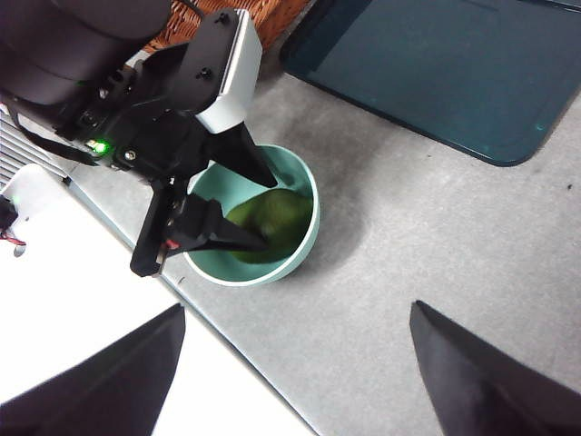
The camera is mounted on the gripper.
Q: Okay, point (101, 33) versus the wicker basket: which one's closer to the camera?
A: point (101, 33)
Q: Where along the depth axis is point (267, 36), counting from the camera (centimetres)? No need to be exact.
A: 43 cm
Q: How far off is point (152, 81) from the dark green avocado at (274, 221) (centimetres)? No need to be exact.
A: 13 cm
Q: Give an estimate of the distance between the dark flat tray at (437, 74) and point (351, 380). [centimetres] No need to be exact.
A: 27 cm
